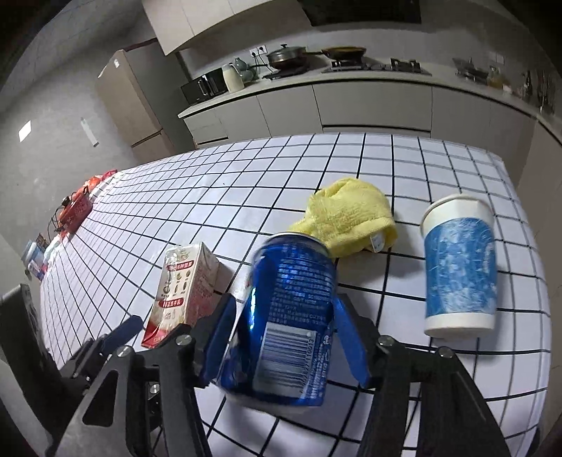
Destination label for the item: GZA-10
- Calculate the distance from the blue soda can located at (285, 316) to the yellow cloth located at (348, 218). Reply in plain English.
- 88 mm or so.
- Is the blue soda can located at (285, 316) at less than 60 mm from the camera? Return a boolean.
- False
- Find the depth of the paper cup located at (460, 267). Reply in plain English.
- Looks like 94 mm.
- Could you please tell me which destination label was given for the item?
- GZA-10
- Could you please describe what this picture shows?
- A black gripper with blue fingertips is around a blue can, with a small red and white box, a yellow cloth and a blue and white cup nearby, and a kitchen counter in the background.
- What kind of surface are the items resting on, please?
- A white surface with a black grid
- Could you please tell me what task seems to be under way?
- Grasping an item with a gripper
